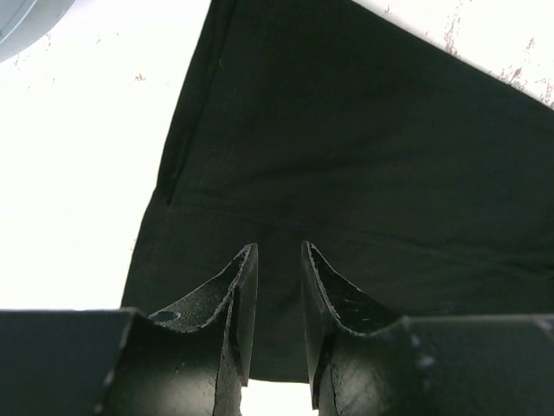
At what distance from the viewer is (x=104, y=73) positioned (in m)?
0.192

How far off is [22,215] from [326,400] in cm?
23.8

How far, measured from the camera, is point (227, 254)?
271 mm

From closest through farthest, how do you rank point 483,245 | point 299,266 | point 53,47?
point 53,47, point 299,266, point 483,245

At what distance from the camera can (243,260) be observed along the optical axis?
0.122 metres

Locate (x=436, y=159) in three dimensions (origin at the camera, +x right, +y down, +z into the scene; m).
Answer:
(0.120, -0.038, 0.262)

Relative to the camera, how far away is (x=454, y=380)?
3.0cm

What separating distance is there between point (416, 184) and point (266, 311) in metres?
0.172

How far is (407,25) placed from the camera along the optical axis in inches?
8.20

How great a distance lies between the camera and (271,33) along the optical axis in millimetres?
195

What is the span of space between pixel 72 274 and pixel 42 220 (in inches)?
1.93

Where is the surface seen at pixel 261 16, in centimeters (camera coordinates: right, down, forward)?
(-1.1, -10.9, 19.0)

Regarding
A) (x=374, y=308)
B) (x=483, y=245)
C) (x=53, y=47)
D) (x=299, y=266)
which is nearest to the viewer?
(x=374, y=308)

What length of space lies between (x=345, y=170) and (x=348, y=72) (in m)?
0.069

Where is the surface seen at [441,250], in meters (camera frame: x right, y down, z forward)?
(0.149, 0.038, 0.314)

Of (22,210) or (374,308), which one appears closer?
(374,308)

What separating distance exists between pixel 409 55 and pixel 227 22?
11.6cm

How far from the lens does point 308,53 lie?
0.205m

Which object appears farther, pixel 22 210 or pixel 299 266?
pixel 299 266

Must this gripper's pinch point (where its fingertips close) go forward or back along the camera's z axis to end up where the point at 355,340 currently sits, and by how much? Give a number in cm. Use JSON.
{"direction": "back", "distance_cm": 10.4}

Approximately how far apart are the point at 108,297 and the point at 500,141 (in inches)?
13.26

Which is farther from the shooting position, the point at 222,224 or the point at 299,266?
the point at 299,266

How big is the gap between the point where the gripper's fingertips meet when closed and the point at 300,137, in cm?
10.7

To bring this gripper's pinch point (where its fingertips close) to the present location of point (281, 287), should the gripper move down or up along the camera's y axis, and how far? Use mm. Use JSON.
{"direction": "down", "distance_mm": 50}

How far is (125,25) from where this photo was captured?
0.596 ft

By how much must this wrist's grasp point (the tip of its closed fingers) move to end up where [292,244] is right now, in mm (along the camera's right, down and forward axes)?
(10, 11, 129)

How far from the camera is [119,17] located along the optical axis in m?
0.179
